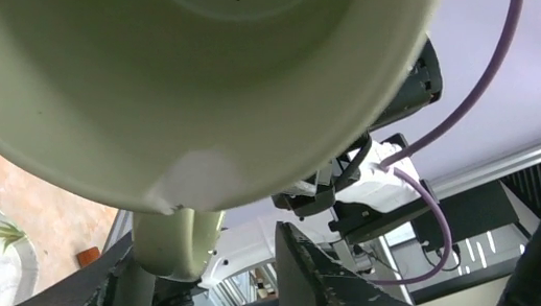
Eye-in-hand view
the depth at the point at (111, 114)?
10.0 centimetres
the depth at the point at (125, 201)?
8.1 centimetres
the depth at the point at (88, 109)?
9.8 centimetres
